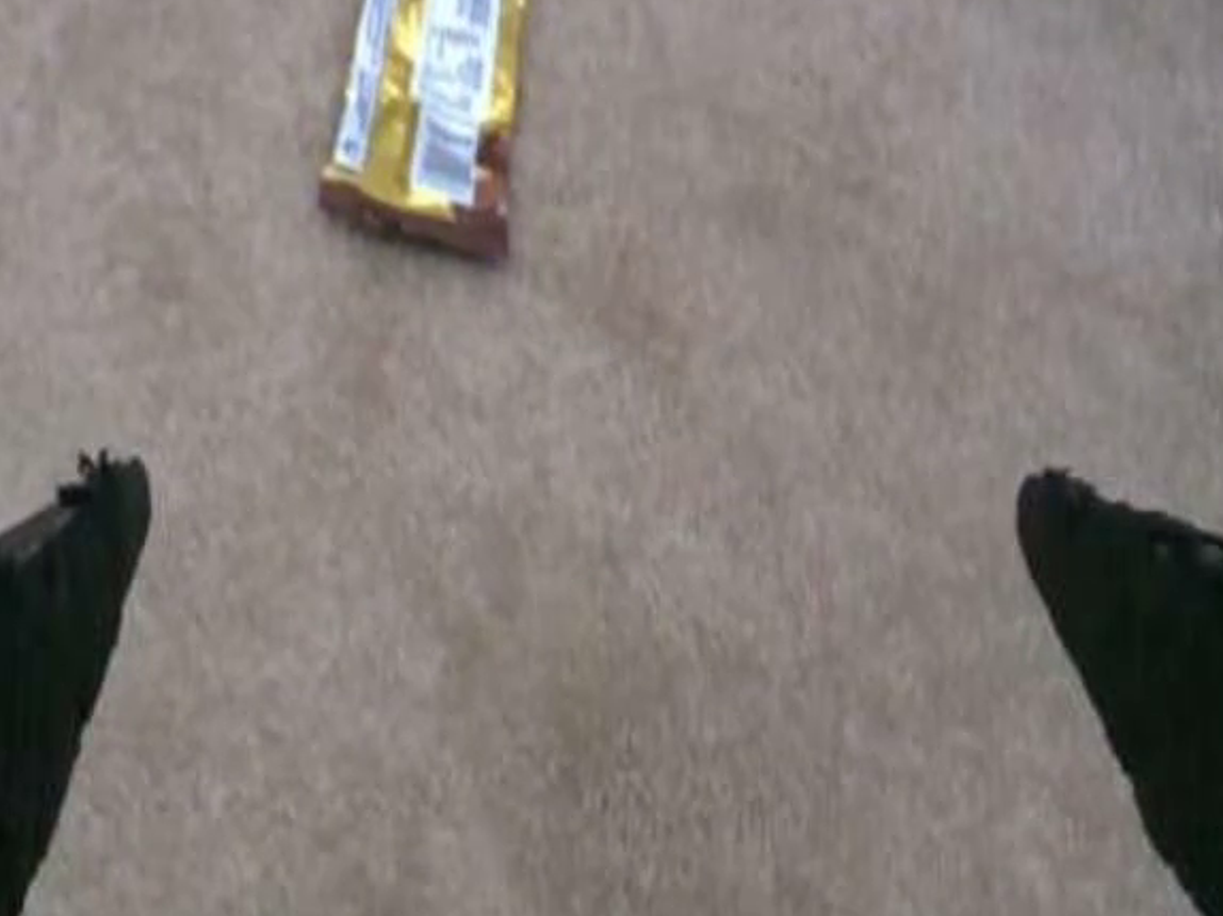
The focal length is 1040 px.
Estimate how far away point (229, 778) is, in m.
0.308
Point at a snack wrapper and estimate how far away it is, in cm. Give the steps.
Location: (431, 52)
Endpoints: (356, 31), (520, 67)
Size in pixels = sqrt((520 - 356)**2 + (67 - 31)**2) = 168 px
Real size ~ 7.1 cm
Depth = focal length * real size / size in pixels = 1040 * 7.1 / 168 = 44.0 cm
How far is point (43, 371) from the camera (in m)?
0.359
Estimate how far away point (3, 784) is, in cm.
9.1
